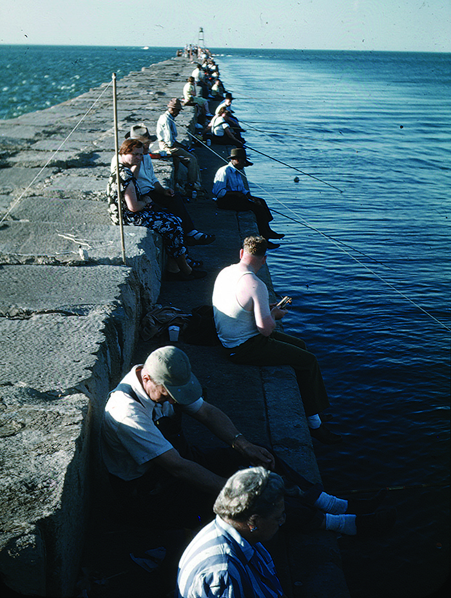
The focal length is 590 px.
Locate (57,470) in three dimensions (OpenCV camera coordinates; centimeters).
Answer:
(-73, 74, 254)

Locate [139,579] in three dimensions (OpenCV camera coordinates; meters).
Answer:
(-0.41, 1.33, 2.78)

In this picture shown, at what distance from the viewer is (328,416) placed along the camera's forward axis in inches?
215

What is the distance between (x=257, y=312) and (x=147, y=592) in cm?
222

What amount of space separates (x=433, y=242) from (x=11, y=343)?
9.41 m

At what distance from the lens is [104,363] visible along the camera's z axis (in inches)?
141

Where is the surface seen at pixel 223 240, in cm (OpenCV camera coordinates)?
(-3, -79, 795)

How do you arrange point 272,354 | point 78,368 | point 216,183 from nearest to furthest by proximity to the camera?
1. point 78,368
2. point 272,354
3. point 216,183

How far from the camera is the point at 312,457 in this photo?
376 centimetres

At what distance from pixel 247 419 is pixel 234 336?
83 cm

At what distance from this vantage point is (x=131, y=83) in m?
22.8

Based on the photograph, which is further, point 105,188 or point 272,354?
point 105,188

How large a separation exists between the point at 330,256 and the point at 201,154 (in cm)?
535

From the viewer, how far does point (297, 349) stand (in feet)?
15.2

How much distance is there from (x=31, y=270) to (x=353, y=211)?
963 cm

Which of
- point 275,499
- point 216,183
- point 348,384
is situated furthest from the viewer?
point 216,183

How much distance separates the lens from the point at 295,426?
13.2ft

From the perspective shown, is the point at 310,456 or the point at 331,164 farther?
the point at 331,164

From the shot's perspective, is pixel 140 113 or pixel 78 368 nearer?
pixel 78 368

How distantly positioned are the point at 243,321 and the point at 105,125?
880cm

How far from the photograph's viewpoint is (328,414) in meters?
5.57

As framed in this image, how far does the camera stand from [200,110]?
18.5 m

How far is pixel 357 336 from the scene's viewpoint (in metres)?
7.28
